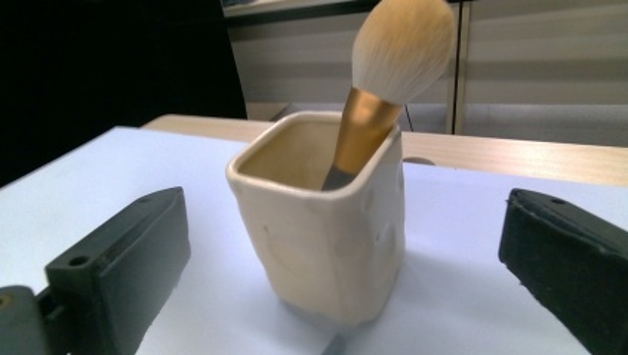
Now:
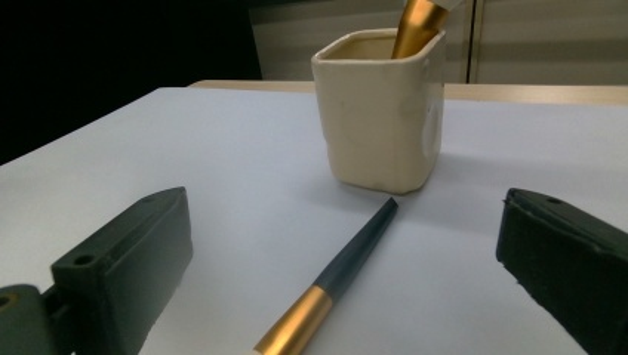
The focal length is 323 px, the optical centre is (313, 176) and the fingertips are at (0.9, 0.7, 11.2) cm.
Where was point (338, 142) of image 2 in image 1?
[272, 266]
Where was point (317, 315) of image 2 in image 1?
out of view
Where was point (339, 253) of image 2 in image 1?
out of view
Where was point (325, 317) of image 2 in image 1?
out of view
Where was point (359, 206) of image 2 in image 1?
[303, 336]
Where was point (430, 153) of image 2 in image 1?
[384, 279]
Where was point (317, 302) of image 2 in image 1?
out of view
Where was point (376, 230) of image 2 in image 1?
out of view
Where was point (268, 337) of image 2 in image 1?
out of view
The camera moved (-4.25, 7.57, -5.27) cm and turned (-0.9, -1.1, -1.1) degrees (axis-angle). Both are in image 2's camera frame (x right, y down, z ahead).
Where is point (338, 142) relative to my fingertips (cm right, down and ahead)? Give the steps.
Match in image 1: (272, 266)
Lens distortion: small
Without the rotation = (272, 266) rotated by (0.9, 1.1, 1.1) degrees = (277, 260)
Shift in y = 260 − 142 = 118 px
Pixels from centre = 260 − 176 = 84 px
Depth = (focal length × move down − pixels from centre × move ahead) / shift = (323 × 7.57 − 84 × (-5.27)) / 118 = (2445.11 − (-442.68)) / 118 = 2887.79 / 118 = 24.5 cm
Right of the camera = (x − centre x) × depth / focal length = (338 − 313) × 24.5 / 323 = 1.9 cm
Down from the camera = (y − centre y) × depth / focal length = (142 − 176) × 24.5 / 323 = -2.6 cm
Offset = (right, down, depth) − fingertips = (1.9, -2.6, 24.5) − (0.9, 0.7, 11.2) = (1.0, -3.3, 13.3) cm
Between the fingers? no
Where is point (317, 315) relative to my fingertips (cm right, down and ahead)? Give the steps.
Match in image 1: out of view, so can't triangulate
Estimated depth ≈ 17.2 cm
Right of the camera = (x − centre x) × depth / focal length = (317 − 313) × 17.2 / 323 = 0.2 cm
Down from the camera = (y − centre y) × depth / focal length = (315 − 176) × 17.2 / 323 = 7.4 cm
Offset = (right, down, depth) − fingertips = (0.2, 7.4, 17.2) − (0.9, 0.7, 11.2) = (-0.7, 6.7, 6.0) cm
Between the fingers? no
